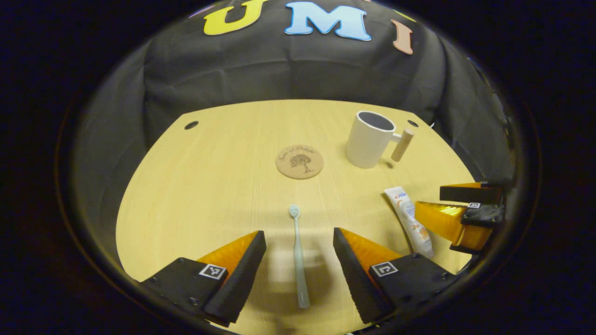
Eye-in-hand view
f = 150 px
sensor-to-wooden desktop at [209, 186] distance - 10.9 inches
sensor-to-toothpaste at [409, 221] distance - 7.6 inches
sensor-to-pale toothbrush at [298, 253] distance - 7.5 inches
